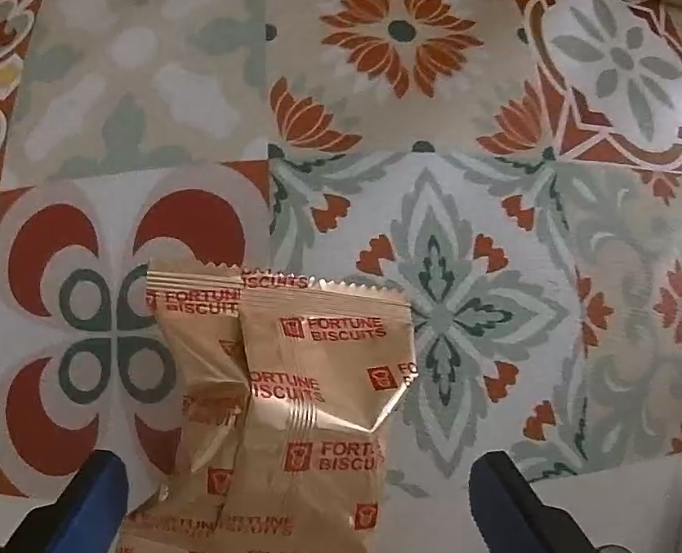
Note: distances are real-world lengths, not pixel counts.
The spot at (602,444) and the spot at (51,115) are 20.9 centimetres apart.
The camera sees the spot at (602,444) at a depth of 13.5 centimetres.
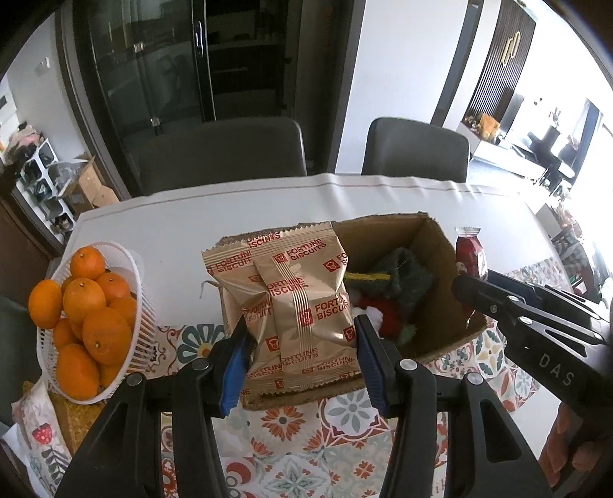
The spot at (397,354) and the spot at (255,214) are 37.8 centimetres apart.
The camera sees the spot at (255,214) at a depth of 41.8 centimetres.
